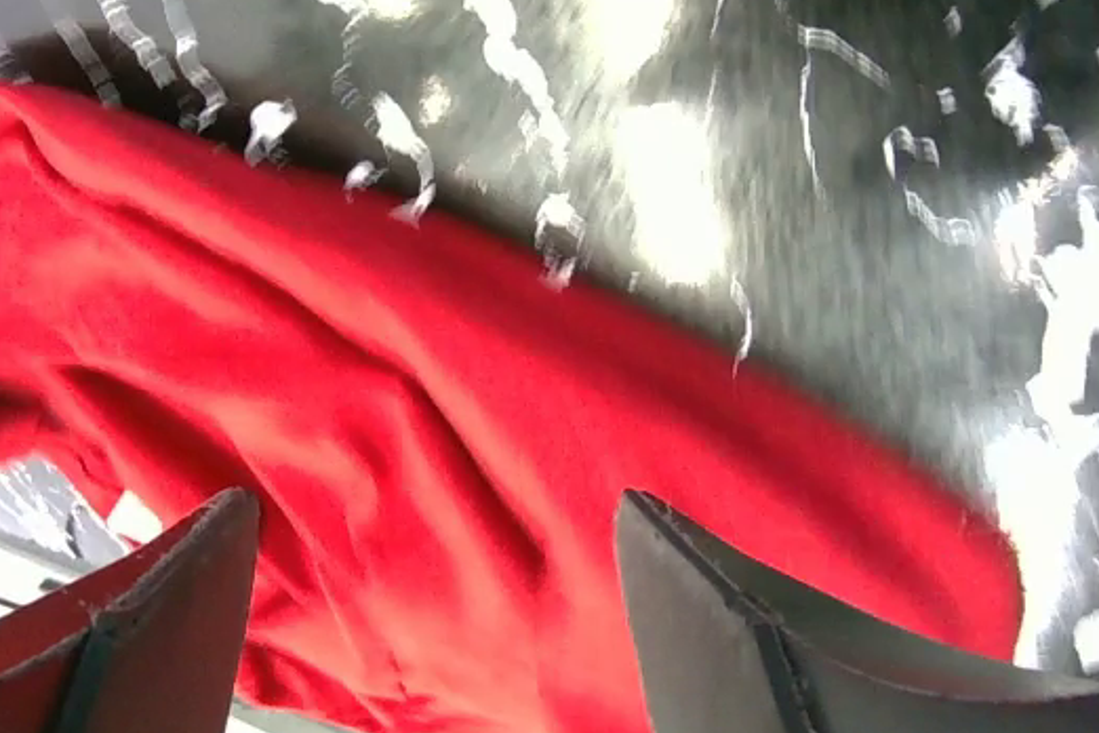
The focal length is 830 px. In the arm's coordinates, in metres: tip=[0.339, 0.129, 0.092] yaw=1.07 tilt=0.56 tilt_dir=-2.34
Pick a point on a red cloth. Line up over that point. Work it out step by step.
Red cloth: pixel (7, 272)
Going straight down, the gripper lands at: (600, 298)
Error right in the picture ~ -0.182 m
Error up in the picture ~ -0.028 m, ignoring height (the point only appears above the landing spot because of the viewpoint)
Picture right, in the arm's axes = (cos(yaw), sin(yaw)) = (cos(1.07), sin(1.07)) = (0.480, 0.877)
Picture up, in the arm's axes = (-sin(yaw), cos(yaw)) = (-0.877, 0.480)
Move = error right * picture right + error up * picture up = -0.182 * (0.480, 0.877) + (-0.028) * (-0.877, 0.480) = (-0.063, -0.173) m
Target = tip + move = (0.339, 0.129) + (-0.063, -0.173) = (0.276, -0.044) m
Distance to move = sqrt((-0.063)**2 + (-0.173)**2) = 0.184 m
Already lined up (within 0.02 m)? 0.184 >= 0.02, so no
